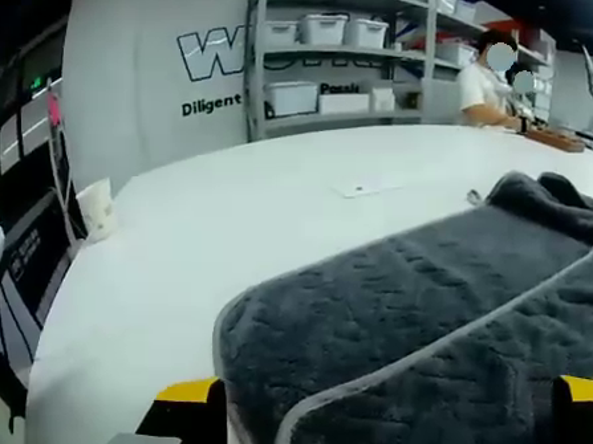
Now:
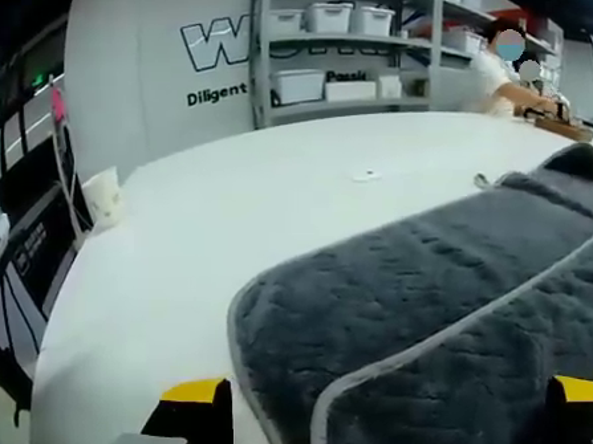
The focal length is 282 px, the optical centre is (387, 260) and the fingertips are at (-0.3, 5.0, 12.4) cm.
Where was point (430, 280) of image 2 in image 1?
[410, 299]
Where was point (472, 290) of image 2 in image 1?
[452, 310]
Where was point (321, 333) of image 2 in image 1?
[299, 349]
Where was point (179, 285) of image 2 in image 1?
[168, 297]
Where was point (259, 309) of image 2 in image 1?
[243, 324]
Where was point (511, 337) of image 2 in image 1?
[484, 361]
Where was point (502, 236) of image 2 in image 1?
[490, 254]
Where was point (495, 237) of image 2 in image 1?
[483, 256]
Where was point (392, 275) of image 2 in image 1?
[372, 293]
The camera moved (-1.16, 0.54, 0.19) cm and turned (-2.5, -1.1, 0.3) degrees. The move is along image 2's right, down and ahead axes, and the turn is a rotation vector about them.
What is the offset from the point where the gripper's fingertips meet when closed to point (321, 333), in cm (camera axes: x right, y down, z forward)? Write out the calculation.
Same point in image 1: (299, 349)
Lens distortion: too large to triangulate
Estimated depth ≈ 15.8 cm
Right of the camera ≈ -3.9 cm
Down from the camera ≈ 4.3 cm
From the fingertips = (right, down, depth) - fingertips = (-3.9, 4.3, 15.8) - (-0.3, 5.0, 12.4) = (-3.6, -0.7, 3.4) cm
If I closed now, would that point be between the fingertips? no
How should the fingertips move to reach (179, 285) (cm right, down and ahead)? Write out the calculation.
Same point in image 1: (168, 297)
Lens distortion: too large to triangulate
Estimated depth ≈ 19.2 cm
Right of the camera ≈ -17.7 cm
Down from the camera ≈ 2.2 cm
From the fingertips = (right, down, depth) - fingertips = (-17.7, 2.2, 19.2) - (-0.3, 5.0, 12.4) = (-17.4, -2.8, 6.8) cm
If I closed now, would that point be between the fingertips? no
